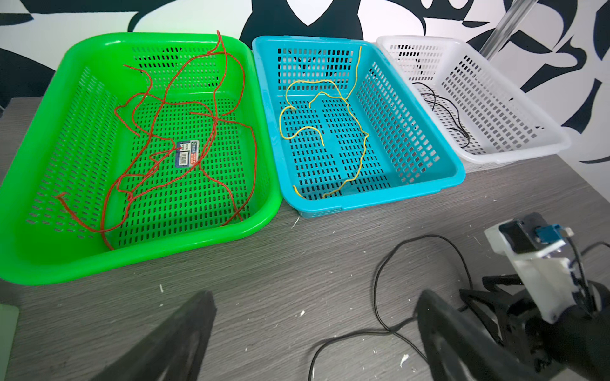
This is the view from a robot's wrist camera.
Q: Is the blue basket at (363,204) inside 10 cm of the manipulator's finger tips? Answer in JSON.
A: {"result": false}
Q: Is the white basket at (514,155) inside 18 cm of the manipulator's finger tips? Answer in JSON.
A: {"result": false}
